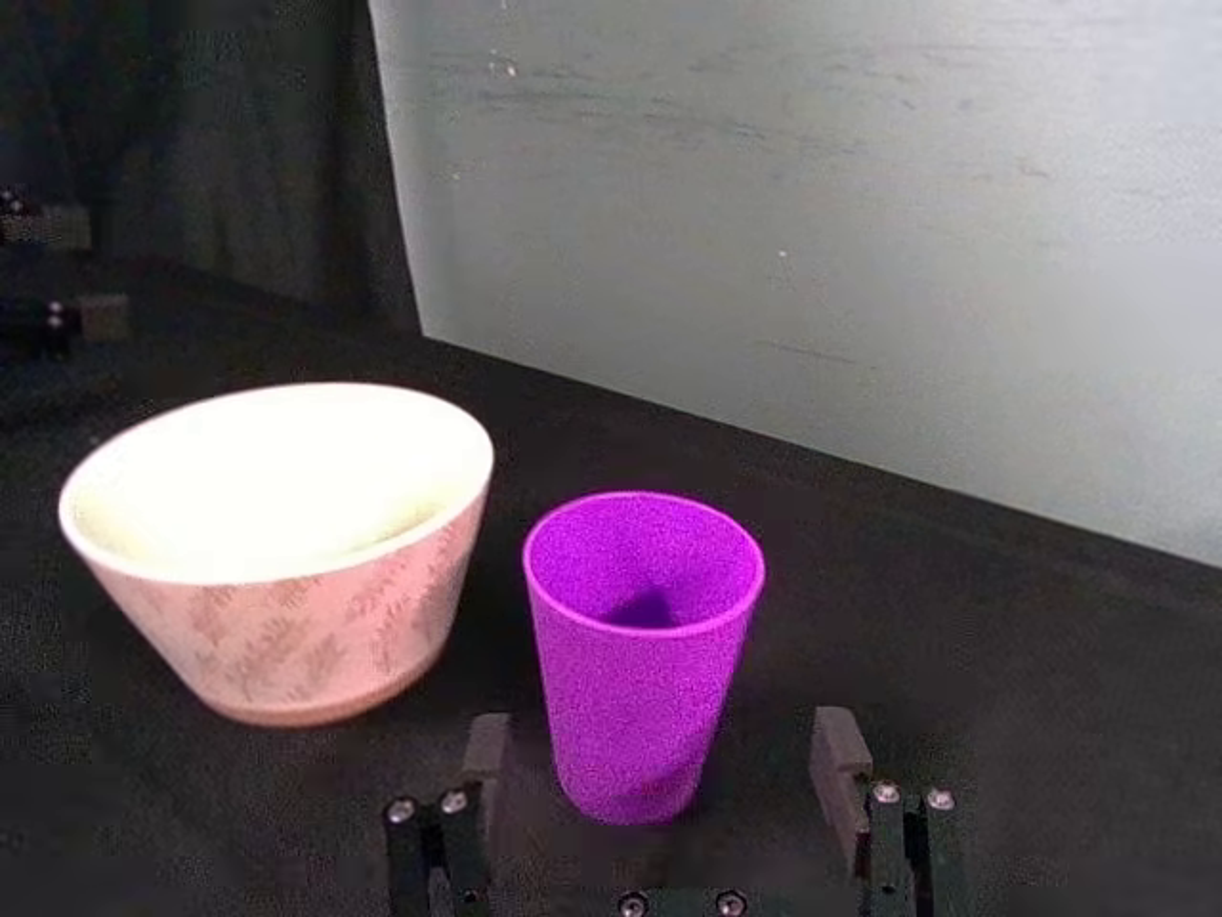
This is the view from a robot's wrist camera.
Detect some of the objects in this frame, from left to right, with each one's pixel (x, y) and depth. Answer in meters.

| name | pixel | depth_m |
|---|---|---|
| pink white bowl | [296, 554] | 0.310 |
| purple cup | [642, 604] | 0.239 |

